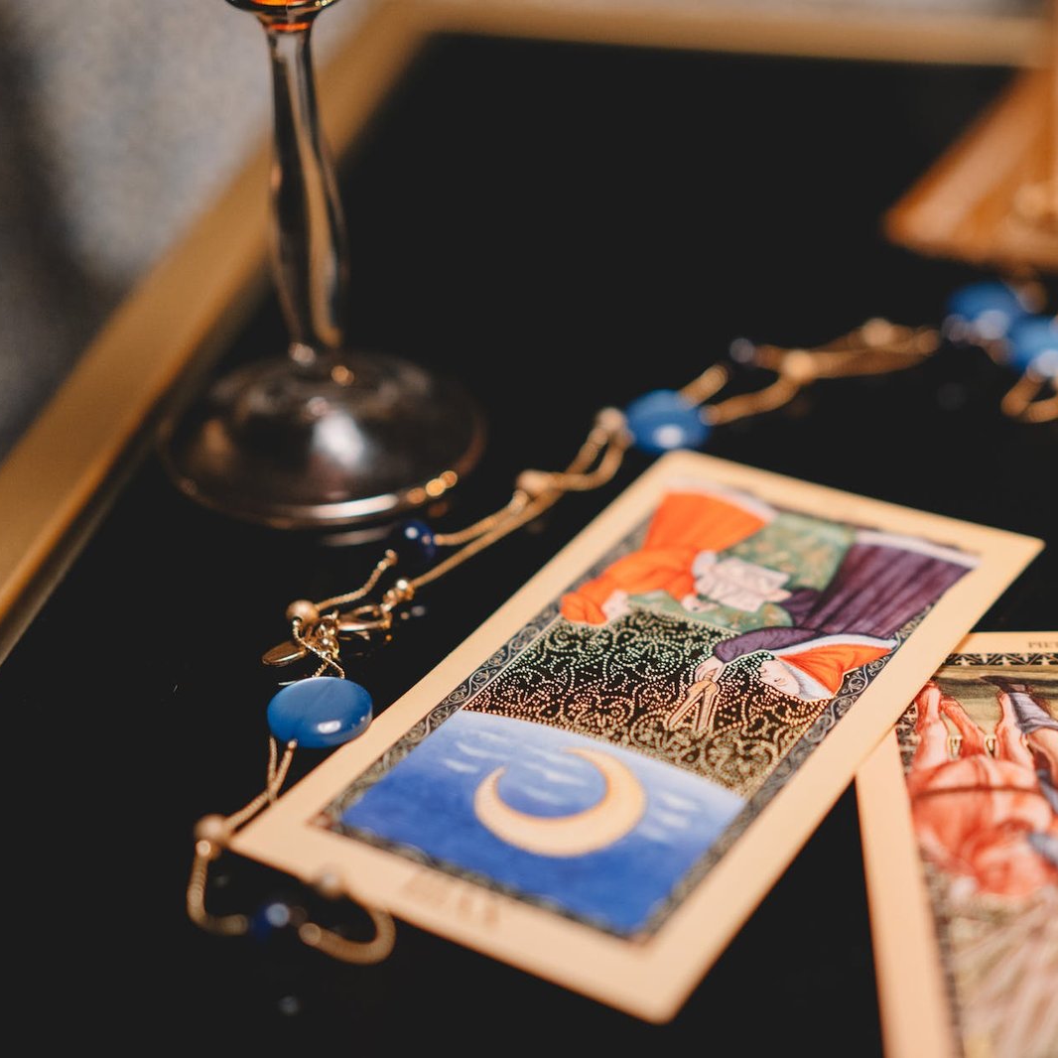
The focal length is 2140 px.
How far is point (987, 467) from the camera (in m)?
0.43
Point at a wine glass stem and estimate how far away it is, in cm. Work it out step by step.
Pixel: (306, 206)
Opposite edges: (290, 26), (319, 369)
Size in pixels = sqrt((319 - 290)^2 + (369 - 26)^2) = 344 px
Physical size ≈ 6.4 cm
Depth = focal length * physical size / size in pixels = 2140 * 6.4 / 344 = 39.8 cm
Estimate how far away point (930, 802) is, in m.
0.34
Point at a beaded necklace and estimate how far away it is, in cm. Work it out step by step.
Pixel: (536, 492)
Opposite edges: (199, 823), (999, 283)
Size in pixels = sqrt((999 - 199)^2 + (823 - 283)^2) = 965 px
Physical size ≈ 19.2 cm
Depth = focal length * physical size / size in pixels = 2140 * 19.2 / 965 = 42.6 cm
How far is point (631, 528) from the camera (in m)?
0.40
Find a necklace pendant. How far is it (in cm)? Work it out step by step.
Pixel: (319, 712)
Opposite edges: (268, 720), (371, 704)
Size in pixels = sqrt((371 - 268)^2 + (720 - 704)^2) = 104 px
Physical size ≈ 1.7 cm
Depth = focal length * physical size / size in pixels = 2140 * 1.7 / 104 = 35.0 cm
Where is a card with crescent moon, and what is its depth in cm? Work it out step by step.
Pixel: (647, 727)
Opposite edges: (374, 904), (996, 529)
Size in pixels = sqrt((996 - 374)^2 + (904 - 529)^2) = 726 px
Physical size ≈ 11.9 cm
Depth = focal length * physical size / size in pixels = 2140 * 11.9 / 726 = 35.1 cm
